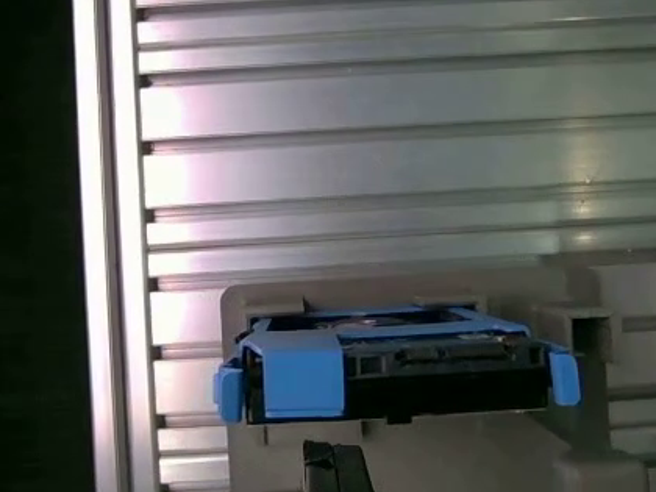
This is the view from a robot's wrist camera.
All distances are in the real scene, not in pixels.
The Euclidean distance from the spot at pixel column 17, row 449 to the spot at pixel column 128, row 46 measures 105.4 cm.
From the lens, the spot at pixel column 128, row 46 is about 35.4 cm away.
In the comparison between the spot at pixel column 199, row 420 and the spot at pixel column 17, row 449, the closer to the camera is the spot at pixel column 199, row 420.
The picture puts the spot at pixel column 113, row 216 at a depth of 36.0 cm.
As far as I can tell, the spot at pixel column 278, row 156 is 36.0 cm from the camera.
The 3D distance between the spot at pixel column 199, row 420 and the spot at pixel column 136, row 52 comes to 22.0 cm.
